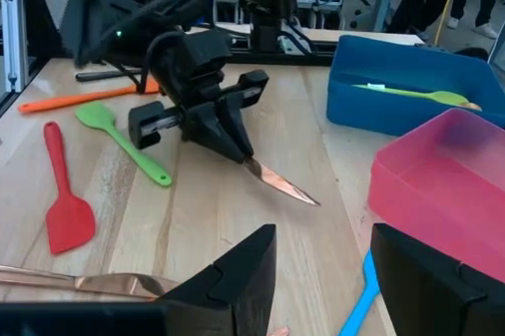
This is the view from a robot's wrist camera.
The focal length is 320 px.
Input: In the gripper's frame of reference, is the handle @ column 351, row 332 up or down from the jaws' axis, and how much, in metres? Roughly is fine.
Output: down by 0.15 metres
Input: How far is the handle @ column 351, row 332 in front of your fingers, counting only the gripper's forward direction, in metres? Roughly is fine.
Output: 0.11 metres
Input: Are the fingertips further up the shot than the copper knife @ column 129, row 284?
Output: yes
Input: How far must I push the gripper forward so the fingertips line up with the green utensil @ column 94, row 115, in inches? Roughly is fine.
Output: 13 inches
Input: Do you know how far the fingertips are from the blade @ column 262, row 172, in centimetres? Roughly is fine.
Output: 25 centimetres
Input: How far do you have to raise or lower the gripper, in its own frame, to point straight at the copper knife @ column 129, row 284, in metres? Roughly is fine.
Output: down by 0.12 metres
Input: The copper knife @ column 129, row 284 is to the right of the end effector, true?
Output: no
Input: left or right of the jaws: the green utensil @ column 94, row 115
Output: left
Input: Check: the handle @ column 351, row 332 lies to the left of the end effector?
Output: no
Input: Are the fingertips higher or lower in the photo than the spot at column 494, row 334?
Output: higher
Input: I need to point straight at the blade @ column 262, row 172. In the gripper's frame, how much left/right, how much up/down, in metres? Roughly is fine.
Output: left by 0.04 metres, then down by 0.06 metres
